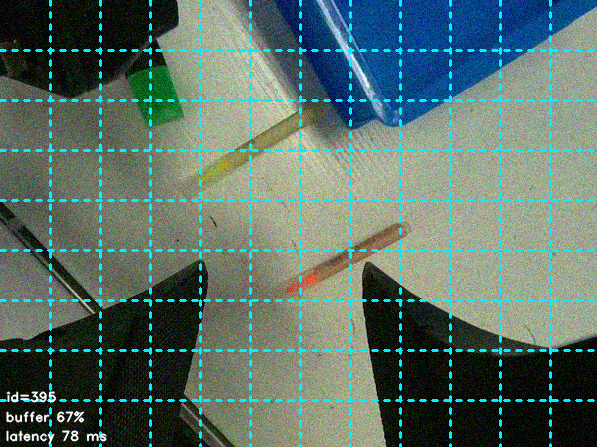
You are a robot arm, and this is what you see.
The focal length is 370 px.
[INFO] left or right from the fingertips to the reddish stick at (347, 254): Right.
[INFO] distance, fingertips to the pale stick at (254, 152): 0.130 m.
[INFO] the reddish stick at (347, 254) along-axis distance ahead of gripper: 0.083 m.
